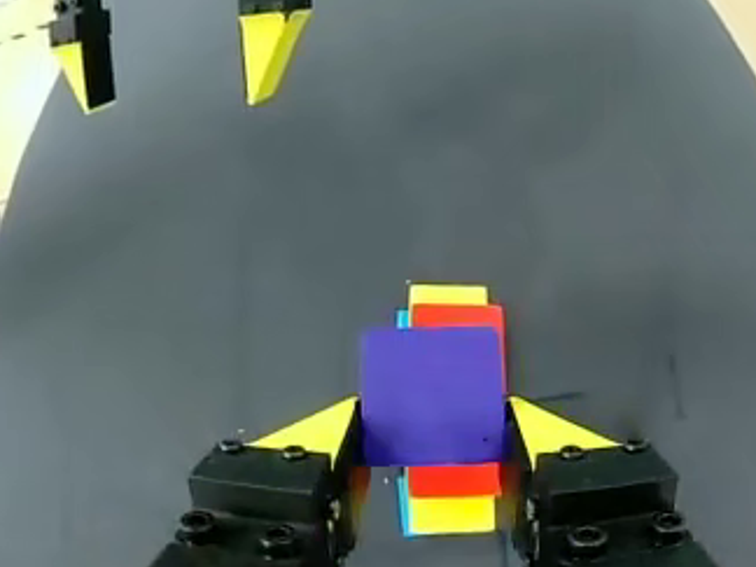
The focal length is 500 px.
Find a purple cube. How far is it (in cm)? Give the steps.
Location: (428, 381)
Opposite edges: (360, 397), (505, 397)
Size in the image = 505 - 360 = 145 px
Physical size: about 3.1 cm
Distance from the camera = focal length * physical size / size in the image = 500 * 3.1 / 145 = 10.7 cm
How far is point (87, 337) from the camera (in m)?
0.252
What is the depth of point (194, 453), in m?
0.229
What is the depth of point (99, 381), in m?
0.240
